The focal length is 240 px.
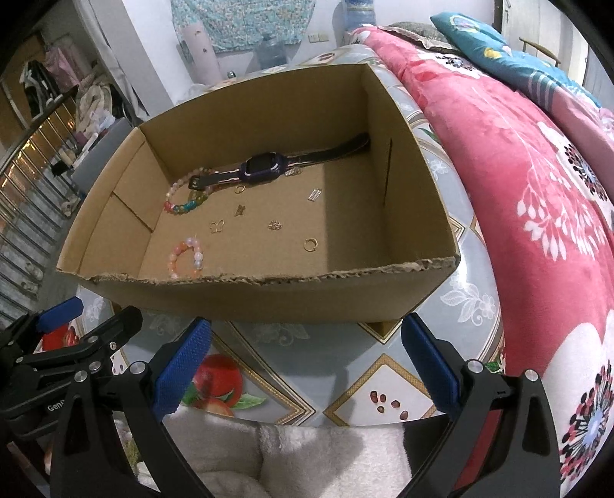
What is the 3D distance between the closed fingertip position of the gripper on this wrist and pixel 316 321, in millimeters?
42

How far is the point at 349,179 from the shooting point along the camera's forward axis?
247mm

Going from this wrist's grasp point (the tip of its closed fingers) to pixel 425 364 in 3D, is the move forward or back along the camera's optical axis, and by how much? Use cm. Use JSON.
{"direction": "back", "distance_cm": 5.2}

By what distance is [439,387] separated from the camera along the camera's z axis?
0.211 feet

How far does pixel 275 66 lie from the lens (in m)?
1.605

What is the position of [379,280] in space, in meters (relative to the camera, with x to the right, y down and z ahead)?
(0.028, 0.010, 0.086)

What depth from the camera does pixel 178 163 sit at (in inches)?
11.52

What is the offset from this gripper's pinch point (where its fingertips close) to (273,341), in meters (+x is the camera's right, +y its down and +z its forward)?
(-0.027, 0.036, 0.056)

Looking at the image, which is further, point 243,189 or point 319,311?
point 243,189

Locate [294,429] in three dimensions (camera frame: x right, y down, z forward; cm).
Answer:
(-0.8, 14.2, 15.1)

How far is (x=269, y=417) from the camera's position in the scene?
0.157 metres

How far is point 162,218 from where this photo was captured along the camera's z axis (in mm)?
283

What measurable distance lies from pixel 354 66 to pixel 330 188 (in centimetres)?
13.8

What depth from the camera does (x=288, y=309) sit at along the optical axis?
0.130 meters

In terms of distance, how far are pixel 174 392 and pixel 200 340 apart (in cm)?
3.1

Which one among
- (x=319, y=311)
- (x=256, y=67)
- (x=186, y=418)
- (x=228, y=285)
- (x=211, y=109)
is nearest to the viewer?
(x=228, y=285)

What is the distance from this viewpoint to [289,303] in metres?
0.117

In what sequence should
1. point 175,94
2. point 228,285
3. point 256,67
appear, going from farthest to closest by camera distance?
point 256,67 → point 175,94 → point 228,285

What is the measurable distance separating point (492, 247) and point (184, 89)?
2295mm

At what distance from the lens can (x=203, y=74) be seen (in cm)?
148.3

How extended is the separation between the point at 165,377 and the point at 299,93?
0.873 ft

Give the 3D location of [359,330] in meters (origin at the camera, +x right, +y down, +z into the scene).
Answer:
(0.044, 0.062, 0.177)

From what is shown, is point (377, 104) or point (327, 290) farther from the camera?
point (377, 104)

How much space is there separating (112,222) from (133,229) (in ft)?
0.117

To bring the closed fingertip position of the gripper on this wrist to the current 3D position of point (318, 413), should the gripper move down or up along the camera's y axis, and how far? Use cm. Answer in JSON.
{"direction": "down", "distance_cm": 8.7}

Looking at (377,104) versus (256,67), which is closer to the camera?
(377,104)

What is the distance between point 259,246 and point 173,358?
165 millimetres
